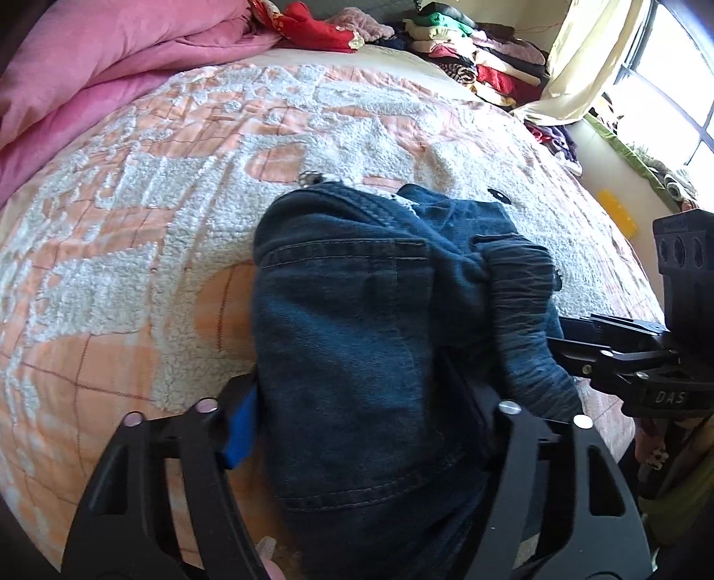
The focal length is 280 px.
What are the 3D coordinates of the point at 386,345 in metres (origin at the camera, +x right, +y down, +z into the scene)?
(0.010, 0.021, 0.093)

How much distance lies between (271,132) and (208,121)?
0.260ft

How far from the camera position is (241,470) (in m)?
0.086

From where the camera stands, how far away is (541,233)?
234 millimetres

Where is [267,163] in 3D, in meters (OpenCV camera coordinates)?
(-0.069, -0.095, 0.192)

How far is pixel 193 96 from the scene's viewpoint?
0.815 ft

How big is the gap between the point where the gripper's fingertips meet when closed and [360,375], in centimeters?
4.6

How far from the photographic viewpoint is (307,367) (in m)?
0.086

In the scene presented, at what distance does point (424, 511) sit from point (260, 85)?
46.5 cm

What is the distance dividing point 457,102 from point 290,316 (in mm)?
659

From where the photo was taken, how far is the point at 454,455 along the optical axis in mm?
83

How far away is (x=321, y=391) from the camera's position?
0.274 ft

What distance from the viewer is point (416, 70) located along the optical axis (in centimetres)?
73.7

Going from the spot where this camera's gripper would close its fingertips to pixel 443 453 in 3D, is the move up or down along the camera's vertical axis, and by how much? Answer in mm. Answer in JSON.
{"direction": "down", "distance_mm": 26}

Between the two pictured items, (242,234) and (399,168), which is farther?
(399,168)

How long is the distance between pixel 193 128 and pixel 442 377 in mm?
296

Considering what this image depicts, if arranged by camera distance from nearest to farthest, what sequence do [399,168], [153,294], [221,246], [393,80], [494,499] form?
1. [494,499]
2. [153,294]
3. [221,246]
4. [399,168]
5. [393,80]

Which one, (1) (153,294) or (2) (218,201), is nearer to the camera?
(1) (153,294)

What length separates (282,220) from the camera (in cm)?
11.0

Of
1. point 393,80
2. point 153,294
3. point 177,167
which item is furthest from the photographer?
point 393,80

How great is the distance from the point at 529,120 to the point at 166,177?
171.6 centimetres

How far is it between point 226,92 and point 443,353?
1.278 feet

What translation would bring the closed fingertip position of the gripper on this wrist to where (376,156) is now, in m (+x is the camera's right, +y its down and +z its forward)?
(0.019, -0.151, 0.100)

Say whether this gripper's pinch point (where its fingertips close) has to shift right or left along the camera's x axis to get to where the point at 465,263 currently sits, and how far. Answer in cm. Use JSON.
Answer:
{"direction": "right", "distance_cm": 4.3}

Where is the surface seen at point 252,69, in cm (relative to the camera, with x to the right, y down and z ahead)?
(-17.4, -36.3, 33.3)

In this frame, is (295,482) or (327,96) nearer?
(295,482)

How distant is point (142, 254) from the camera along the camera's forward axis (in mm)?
128
